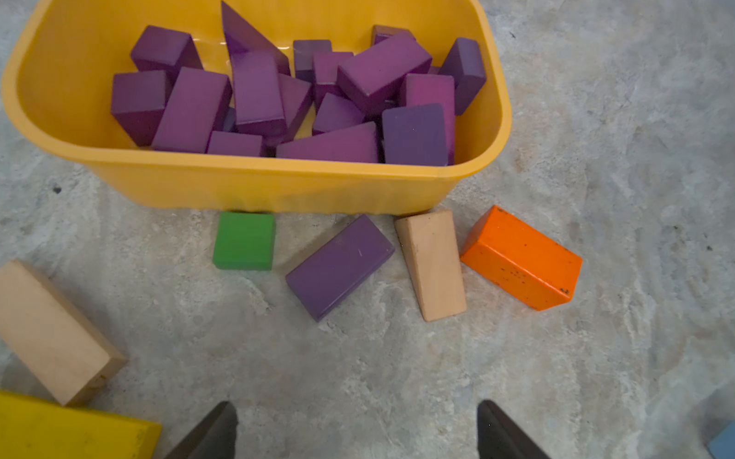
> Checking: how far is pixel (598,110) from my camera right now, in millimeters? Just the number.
283
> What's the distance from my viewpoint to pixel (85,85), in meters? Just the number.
0.171
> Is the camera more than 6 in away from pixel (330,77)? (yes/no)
Yes.
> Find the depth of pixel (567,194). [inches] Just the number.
9.5
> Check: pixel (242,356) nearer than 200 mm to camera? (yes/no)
Yes.
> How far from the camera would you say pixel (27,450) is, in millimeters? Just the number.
124
